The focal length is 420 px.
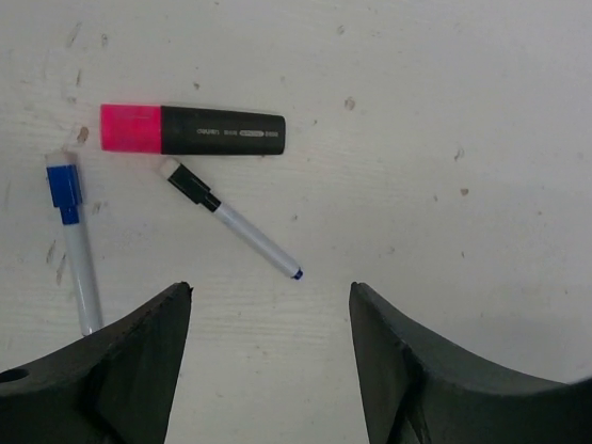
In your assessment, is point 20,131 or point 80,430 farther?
point 20,131

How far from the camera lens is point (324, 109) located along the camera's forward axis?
0.268 m

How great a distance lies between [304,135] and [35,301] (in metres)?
0.190

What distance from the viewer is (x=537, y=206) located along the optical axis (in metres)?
0.319

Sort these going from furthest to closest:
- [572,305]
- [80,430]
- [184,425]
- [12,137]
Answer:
[572,305]
[184,425]
[12,137]
[80,430]

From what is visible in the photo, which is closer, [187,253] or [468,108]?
[187,253]

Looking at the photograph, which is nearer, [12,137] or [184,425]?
[12,137]

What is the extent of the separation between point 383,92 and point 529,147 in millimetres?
126

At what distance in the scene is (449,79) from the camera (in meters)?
0.286

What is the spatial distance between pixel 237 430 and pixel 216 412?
21 mm

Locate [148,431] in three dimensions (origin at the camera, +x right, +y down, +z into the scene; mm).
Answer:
(-36, 52, 102)

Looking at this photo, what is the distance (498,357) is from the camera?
331mm

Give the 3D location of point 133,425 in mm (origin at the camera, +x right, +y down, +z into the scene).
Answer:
(-36, 45, 92)

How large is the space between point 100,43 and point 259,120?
0.323 feet

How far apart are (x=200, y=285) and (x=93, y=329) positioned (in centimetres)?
6.7

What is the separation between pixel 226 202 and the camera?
0.856ft

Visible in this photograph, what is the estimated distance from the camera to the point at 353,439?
30.9 cm

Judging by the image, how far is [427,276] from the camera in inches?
11.96

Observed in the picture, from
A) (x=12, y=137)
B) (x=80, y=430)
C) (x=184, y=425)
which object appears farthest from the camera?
(x=184, y=425)

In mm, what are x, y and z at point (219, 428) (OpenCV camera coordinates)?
(-52, 140, 281)

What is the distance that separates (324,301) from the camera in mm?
287

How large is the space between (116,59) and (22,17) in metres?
0.050

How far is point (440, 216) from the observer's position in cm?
29.9
